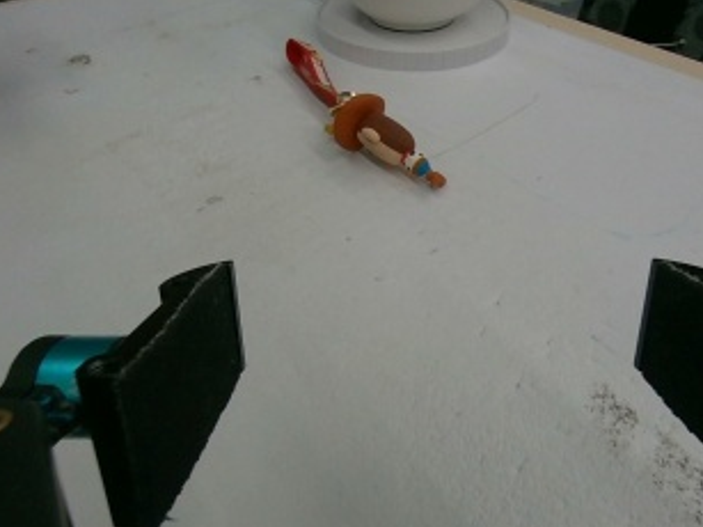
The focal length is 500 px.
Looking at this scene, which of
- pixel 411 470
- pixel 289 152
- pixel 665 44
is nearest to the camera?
pixel 411 470

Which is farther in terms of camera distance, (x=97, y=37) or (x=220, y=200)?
(x=97, y=37)

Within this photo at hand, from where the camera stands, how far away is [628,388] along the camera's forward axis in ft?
0.602

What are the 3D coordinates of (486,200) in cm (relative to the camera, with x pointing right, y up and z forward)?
(7.4, 3.4, 26.9)

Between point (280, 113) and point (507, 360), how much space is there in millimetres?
232

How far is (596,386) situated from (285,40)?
37.1cm

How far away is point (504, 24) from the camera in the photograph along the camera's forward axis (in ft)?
1.329

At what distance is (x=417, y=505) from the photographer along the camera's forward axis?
163 millimetres

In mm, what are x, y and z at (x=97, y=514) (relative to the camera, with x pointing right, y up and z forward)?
(-84, -84, 170)

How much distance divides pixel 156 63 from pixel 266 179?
7.64 inches

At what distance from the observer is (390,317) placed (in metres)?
0.216

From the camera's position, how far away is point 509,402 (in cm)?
18.4

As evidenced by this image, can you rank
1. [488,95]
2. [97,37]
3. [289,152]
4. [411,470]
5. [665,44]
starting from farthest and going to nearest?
[665,44]
[97,37]
[488,95]
[289,152]
[411,470]

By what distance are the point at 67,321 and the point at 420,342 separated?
6.13 inches

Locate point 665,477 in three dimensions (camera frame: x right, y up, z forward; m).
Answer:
(0.106, -0.073, 0.160)

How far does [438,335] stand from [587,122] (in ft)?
0.677

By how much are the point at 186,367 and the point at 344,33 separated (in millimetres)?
380

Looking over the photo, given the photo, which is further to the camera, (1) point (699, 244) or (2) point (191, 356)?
(1) point (699, 244)

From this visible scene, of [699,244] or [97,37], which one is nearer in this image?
[699,244]

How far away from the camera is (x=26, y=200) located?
0.292 meters

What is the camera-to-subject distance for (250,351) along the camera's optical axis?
210 millimetres

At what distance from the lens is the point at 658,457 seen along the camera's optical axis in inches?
6.47

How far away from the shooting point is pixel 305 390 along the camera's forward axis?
0.195m
